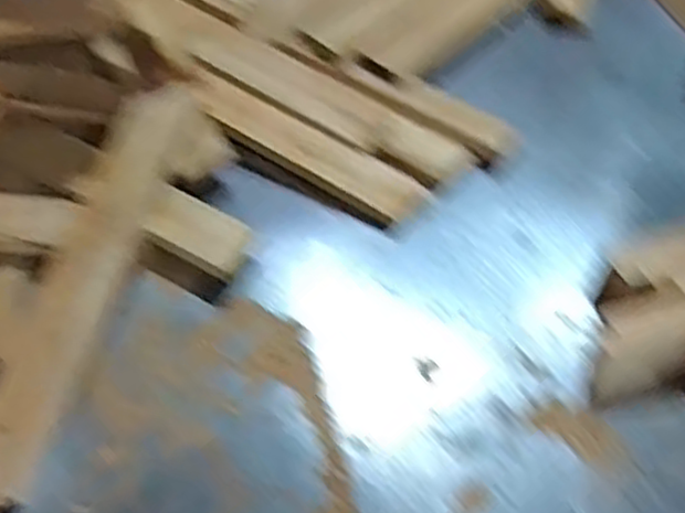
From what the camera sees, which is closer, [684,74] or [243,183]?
[243,183]

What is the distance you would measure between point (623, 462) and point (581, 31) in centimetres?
67.8

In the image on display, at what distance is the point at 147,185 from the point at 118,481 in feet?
1.054

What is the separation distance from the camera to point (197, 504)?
0.701 meters

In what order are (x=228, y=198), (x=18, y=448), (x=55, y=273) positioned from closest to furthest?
1. (x=18, y=448)
2. (x=55, y=273)
3. (x=228, y=198)

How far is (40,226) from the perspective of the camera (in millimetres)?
838

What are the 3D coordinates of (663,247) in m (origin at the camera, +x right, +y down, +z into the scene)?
(0.325, -0.008, 0.825)

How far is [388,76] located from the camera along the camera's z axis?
106.9 centimetres

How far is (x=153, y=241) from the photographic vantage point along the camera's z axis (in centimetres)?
84.4

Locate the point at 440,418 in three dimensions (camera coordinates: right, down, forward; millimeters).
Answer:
(94, 156, 771)

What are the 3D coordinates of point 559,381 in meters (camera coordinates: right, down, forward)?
(0.217, 0.125, 0.805)

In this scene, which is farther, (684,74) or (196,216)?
(684,74)

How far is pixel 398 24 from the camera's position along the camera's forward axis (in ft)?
3.622

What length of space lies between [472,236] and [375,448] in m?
0.302

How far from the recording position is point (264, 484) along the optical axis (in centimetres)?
71.0

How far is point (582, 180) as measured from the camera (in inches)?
38.94

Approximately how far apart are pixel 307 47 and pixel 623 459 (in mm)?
633

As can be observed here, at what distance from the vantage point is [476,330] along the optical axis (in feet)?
2.796

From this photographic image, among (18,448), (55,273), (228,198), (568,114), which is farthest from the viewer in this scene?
(568,114)

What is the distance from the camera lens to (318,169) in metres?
0.960

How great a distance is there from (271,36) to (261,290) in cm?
36.7

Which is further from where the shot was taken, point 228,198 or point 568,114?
point 568,114

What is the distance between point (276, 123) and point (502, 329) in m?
0.359
